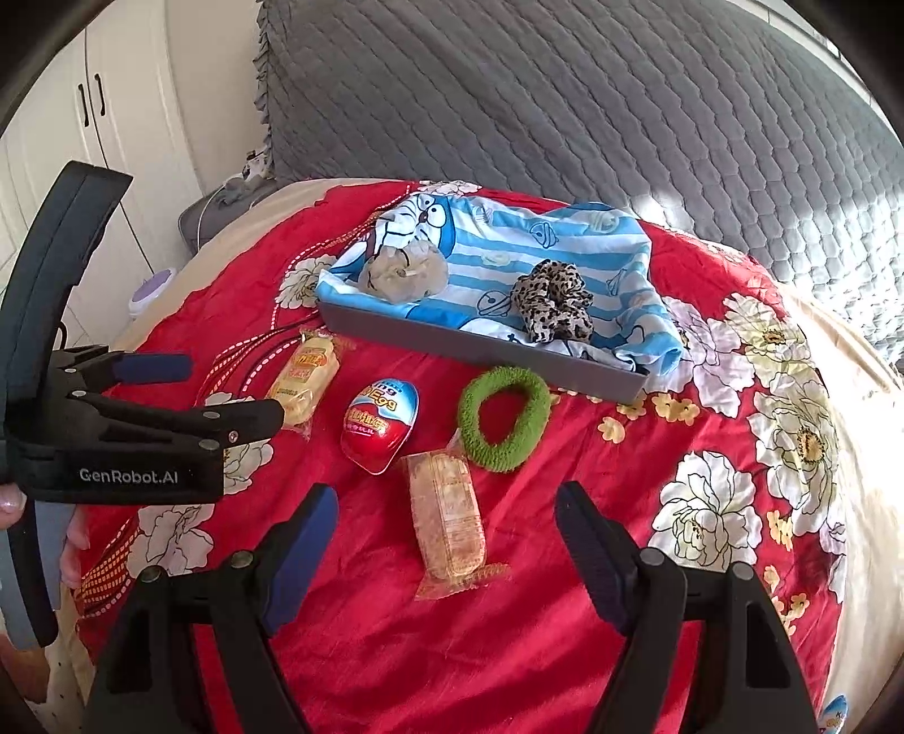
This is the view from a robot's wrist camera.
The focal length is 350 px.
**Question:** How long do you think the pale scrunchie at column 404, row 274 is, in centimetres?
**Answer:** 8.2 centimetres

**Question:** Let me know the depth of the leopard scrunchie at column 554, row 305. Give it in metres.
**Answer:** 0.262 metres

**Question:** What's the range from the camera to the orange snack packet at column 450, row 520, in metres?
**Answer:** 0.189 metres

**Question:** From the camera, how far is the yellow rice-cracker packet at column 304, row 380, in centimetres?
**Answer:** 26.2 centimetres

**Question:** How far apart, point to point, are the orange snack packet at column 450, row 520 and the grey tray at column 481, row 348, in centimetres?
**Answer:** 13.6 centimetres

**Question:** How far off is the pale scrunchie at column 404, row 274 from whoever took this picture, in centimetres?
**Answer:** 27.6 centimetres

